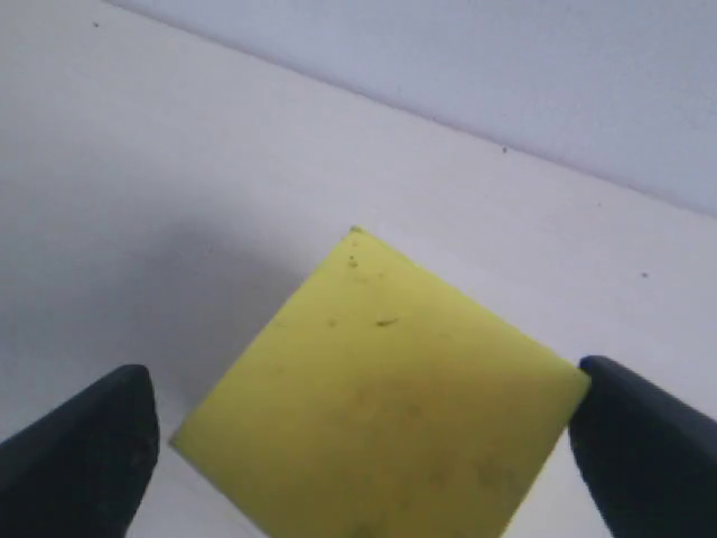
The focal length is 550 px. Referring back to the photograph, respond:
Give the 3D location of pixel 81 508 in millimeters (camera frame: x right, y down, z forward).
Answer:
(-45, 43, 91)

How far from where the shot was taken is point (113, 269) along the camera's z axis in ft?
0.607

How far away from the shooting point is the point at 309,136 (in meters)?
0.204

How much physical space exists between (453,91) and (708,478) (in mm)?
148

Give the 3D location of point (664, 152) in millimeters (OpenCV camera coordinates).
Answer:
(98, -30, 176)

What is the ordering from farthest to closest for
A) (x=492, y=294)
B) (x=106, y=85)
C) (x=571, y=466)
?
(x=106, y=85)
(x=492, y=294)
(x=571, y=466)

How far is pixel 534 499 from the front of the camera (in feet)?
0.493

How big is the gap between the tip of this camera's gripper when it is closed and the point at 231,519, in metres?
0.062

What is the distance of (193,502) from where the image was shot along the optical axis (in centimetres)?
15.3

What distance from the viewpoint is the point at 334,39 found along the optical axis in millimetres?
201

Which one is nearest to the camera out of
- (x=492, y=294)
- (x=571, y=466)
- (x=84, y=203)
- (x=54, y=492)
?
(x=54, y=492)

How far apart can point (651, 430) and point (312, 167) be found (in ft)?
0.453

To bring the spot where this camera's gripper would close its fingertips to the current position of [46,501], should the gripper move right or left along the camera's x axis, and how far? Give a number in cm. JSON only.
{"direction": "left", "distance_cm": 4.7}

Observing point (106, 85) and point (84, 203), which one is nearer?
point (84, 203)

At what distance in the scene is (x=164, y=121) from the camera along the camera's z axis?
0.210 m

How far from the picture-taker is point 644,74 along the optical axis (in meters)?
0.154

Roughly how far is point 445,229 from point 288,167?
6.0 centimetres

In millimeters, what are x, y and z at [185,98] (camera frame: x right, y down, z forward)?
(-66, -58, 215)

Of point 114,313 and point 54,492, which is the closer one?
point 54,492

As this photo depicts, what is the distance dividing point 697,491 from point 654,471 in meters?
0.011

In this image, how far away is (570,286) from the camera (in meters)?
0.175

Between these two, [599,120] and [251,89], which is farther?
[251,89]

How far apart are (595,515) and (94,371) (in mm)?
149

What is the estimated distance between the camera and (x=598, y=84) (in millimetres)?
164

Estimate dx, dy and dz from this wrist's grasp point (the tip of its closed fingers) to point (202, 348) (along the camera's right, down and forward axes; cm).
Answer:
(-4.9, -0.2, 5.2)

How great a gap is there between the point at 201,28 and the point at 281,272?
0.382 ft

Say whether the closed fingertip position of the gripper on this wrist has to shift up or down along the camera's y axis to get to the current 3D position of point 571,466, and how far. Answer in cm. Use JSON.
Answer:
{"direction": "down", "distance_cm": 2.7}
